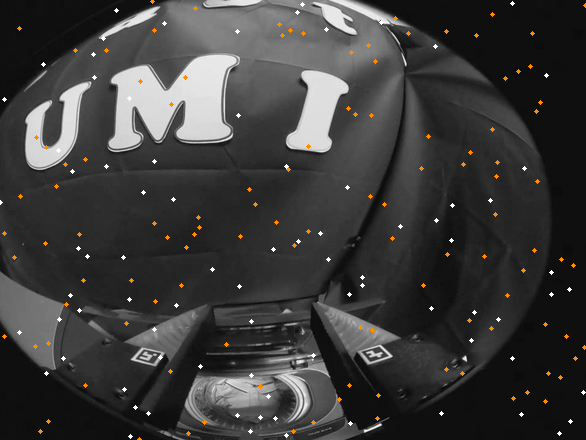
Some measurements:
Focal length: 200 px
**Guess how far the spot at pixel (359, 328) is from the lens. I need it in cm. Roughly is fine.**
10 centimeters

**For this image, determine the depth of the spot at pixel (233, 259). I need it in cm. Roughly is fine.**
69 centimeters

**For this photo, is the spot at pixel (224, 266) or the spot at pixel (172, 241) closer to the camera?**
the spot at pixel (172, 241)

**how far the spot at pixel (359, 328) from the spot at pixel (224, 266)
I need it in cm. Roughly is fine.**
67 centimeters

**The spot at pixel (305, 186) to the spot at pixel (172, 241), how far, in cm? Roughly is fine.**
48 centimeters

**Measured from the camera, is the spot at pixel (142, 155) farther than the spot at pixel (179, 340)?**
yes

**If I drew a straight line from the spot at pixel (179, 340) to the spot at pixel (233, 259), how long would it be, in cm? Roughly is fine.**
64 centimeters

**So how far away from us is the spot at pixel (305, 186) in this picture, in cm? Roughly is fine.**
63 centimeters

